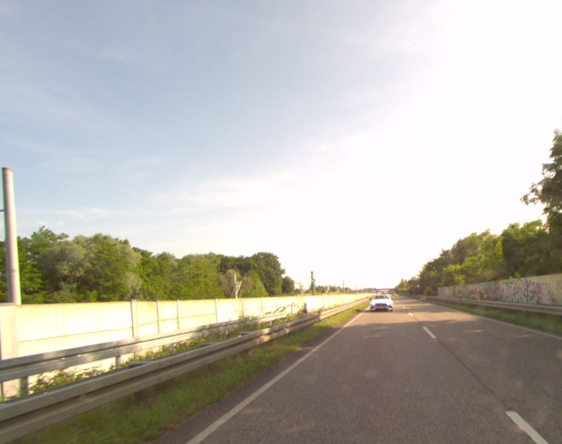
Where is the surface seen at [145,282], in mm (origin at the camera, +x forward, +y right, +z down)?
(74685, -21624, 10810)

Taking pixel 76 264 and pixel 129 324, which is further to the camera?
pixel 76 264

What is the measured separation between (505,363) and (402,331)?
8.46 m

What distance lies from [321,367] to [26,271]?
216 ft

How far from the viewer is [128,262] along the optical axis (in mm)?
70562

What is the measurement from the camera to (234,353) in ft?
26.2

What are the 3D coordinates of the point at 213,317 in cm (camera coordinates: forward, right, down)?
(2775, -419, 647)

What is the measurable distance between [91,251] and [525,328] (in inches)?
2592

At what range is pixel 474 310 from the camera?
26.3 metres

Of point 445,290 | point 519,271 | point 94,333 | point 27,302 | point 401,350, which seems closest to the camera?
point 401,350

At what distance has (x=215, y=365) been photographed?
701 centimetres

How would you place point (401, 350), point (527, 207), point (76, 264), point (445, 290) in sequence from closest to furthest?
point (401, 350)
point (527, 207)
point (445, 290)
point (76, 264)

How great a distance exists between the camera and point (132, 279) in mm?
73555

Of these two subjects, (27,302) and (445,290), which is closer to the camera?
(445,290)

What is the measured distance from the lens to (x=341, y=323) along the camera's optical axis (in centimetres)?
1996

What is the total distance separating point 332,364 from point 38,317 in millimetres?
8860

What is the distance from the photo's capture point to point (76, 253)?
65277 mm

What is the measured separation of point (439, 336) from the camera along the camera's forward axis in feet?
43.3

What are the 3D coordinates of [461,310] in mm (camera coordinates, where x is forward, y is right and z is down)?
(27391, 13867, 6511)

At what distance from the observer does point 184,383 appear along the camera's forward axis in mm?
6030

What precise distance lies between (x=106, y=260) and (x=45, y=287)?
29.1 feet

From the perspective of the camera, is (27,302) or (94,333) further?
(27,302)

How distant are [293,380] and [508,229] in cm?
3153
